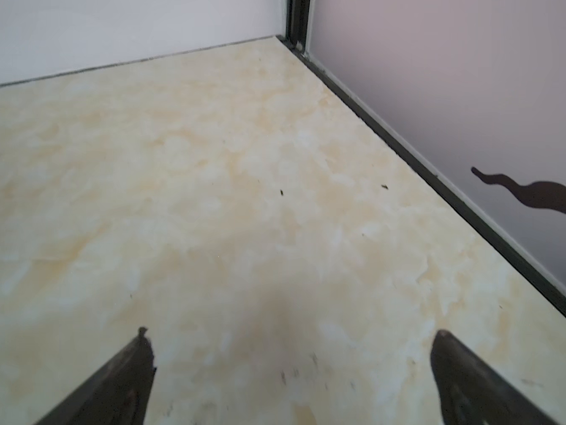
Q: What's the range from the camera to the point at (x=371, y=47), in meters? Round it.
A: 0.36 meters from the camera.
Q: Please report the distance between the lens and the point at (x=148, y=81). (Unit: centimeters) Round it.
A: It's roughly 36 centimeters from the lens.
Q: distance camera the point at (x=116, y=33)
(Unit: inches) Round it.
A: Approximately 16 inches.
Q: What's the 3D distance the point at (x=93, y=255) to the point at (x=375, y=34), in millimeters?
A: They're about 381 millimeters apart.
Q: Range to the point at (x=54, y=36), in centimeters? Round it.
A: It's about 37 centimeters away.
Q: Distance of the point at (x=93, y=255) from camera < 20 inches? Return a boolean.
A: True
